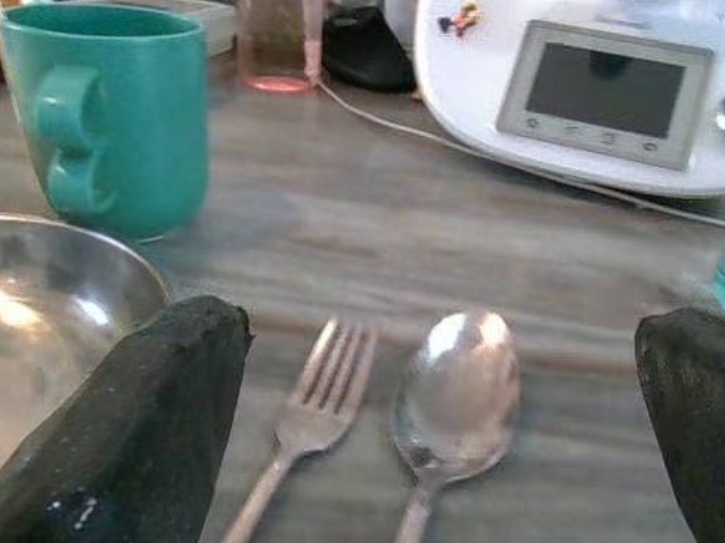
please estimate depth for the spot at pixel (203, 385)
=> 8.2 cm
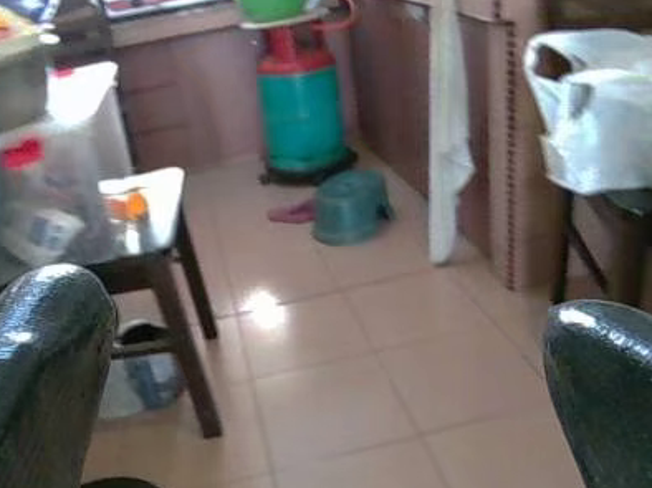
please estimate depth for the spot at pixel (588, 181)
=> 105.2 cm
